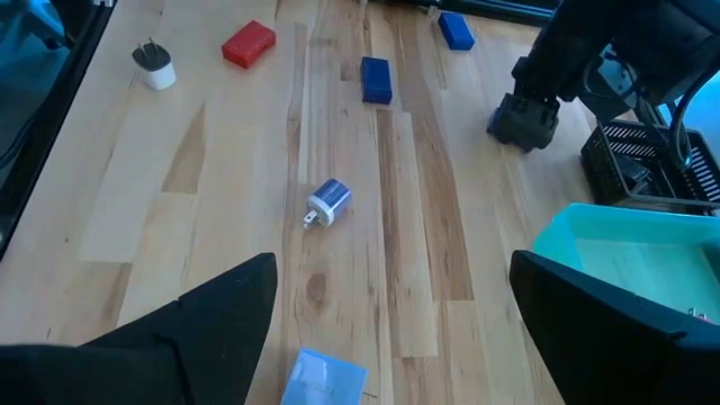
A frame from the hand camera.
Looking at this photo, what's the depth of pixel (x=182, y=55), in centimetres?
I'd say 41.8 cm.

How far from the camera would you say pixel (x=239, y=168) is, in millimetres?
That's 368 mm.

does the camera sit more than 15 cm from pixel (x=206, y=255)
yes

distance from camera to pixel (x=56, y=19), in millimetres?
I'd estimate 1257 mm.

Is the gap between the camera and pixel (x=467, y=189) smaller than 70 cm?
yes

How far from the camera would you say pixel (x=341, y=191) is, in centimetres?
It's roughly 34.9 cm from the lens.

